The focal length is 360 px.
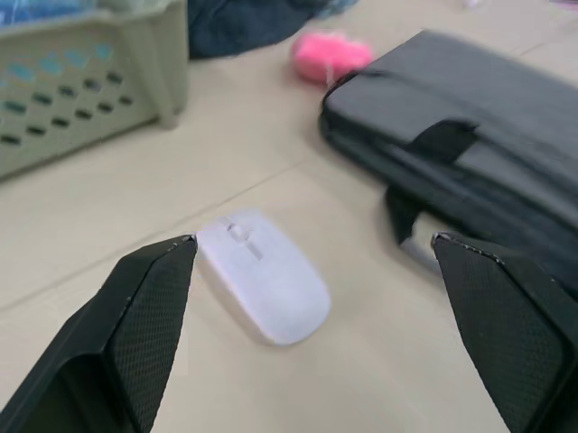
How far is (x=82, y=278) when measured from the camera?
257mm

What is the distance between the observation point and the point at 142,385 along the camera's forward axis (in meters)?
0.07

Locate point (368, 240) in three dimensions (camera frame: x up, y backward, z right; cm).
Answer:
(-2.1, -29.4, 6.7)

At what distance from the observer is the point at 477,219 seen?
283 millimetres

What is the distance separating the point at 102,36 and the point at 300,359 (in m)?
0.26

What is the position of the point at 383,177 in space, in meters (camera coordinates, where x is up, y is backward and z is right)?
(0.035, -0.328, 0.088)

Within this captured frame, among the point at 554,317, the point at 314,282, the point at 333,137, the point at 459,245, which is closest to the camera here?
the point at 554,317

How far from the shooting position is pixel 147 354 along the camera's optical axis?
69 mm

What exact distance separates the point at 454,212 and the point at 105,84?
0.979ft

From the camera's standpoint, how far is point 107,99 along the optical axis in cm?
28.7

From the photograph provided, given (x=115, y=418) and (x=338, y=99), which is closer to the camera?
(x=115, y=418)

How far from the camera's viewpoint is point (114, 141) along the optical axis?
344mm

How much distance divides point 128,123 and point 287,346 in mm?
233

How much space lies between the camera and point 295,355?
0.23m

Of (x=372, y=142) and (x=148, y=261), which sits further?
(x=372, y=142)

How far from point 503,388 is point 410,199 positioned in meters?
0.26

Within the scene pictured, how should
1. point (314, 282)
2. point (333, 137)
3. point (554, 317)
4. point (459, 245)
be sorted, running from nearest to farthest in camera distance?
point (554, 317)
point (459, 245)
point (314, 282)
point (333, 137)

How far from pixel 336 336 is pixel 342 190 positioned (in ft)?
0.45

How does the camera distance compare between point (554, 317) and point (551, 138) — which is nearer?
point (554, 317)

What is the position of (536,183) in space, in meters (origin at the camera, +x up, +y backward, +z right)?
(0.025, -0.277, 0.196)

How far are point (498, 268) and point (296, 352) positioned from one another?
7.21 inches

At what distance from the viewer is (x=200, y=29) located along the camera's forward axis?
1.412 ft

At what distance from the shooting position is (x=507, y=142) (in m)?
0.30
